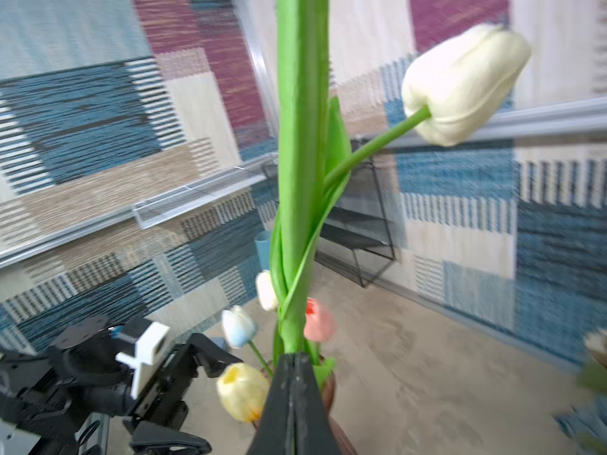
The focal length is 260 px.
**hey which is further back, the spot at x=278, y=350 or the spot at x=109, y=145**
the spot at x=109, y=145

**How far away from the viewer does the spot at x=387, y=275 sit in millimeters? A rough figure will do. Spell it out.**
seven hundred fifty-two millimetres

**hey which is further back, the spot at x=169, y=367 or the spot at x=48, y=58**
the spot at x=48, y=58

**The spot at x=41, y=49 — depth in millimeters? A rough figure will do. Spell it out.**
five hundred thirty-nine millimetres

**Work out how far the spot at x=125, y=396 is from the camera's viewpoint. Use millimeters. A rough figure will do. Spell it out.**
two hundred ninety-one millimetres

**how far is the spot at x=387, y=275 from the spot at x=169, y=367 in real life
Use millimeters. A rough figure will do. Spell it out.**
five hundred ninety-six millimetres

